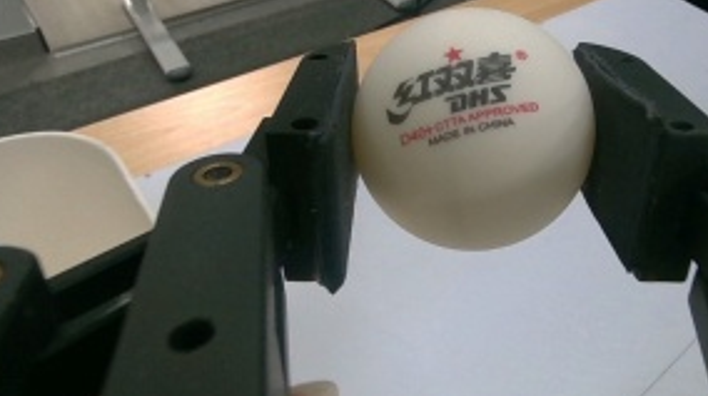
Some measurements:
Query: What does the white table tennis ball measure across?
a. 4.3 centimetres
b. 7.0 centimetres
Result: a
